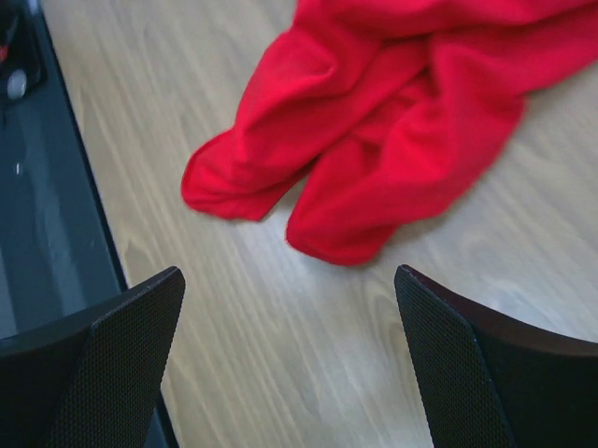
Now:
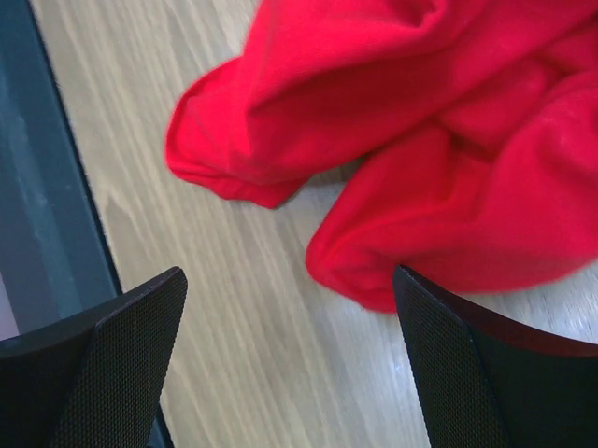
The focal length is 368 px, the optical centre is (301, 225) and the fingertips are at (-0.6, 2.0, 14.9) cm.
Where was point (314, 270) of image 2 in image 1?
[291, 241]
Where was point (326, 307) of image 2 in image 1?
[304, 282]
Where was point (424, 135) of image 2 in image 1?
[345, 145]
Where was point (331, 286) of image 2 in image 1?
[303, 250]
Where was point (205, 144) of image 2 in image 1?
[211, 175]
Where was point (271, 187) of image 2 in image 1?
[259, 196]
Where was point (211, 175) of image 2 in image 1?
[215, 201]
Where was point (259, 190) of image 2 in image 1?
[250, 204]
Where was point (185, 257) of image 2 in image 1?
[193, 274]
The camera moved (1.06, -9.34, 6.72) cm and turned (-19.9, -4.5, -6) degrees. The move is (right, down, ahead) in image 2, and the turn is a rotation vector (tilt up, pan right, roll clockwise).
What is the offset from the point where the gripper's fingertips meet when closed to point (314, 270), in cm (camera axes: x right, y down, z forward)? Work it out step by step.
In image 1: (291, 241)
Lens distortion: small
Corrected for the turn = (291, 241) rotated by (19.9, 4.5, 6) degrees = (326, 110)
Disparity in y = 110 - 270 = -160 px
Pixels from centre = 110 - 225 = -115 px
Depth = (focal length * move down - pixels from centre * move ahead) / disparity = (368 * (-9.34) - (-115) * 6.72) / (-160) = (-3437.12 - (-772.8)) / (-160) = -2664.32 / (-160) = 16.7 cm
Right of the camera = (x - centre x) * depth / focal length = (314 - 301) * 16.7 / 368 = 0.6 cm
Down from the camera = (y - centre y) * depth / focal length = (270 - 225) * 16.7 / 368 = 2.0 cm
From the fingertips = (right, down, depth) - fingertips = (0.6, 2.0, 16.7) - (-0.6, 2.0, 14.9) = (1.2, 0.0, 1.8) cm
Would closing now pinch that exact spot? maybe
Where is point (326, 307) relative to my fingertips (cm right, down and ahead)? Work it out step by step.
In image 1: (304, 282)
Lens distortion: small
Corrected for the turn = (304, 282) rotated by (19.9, 4.5, 6) degrees = (334, 155)
Disparity in y = 155 - 307 = -152 px
Pixels from centre = 155 - 225 = -70 px
Depth = (focal length * move down - pixels from centre * move ahead) / disparity = (368 * (-9.34) - (-70) * 6.72) / (-152) = (-3437.12 - (-470.4)) / (-152) = -2966.72 / (-152) = 19.5 cm
Right of the camera = (x - centre x) * depth / focal length = (326 - 301) * 19.5 / 368 = 1.3 cm
Down from the camera = (y - centre y) * depth / focal length = (307 - 225) * 19.5 / 368 = 4.3 cm
From the fingertips = (right, down, depth) - fingertips = (1.3, 4.3, 19.5) - (-0.6, 2.0, 14.9) = (1.9, 2.3, 4.6) cm
Would closing now pinch that exact spot? no
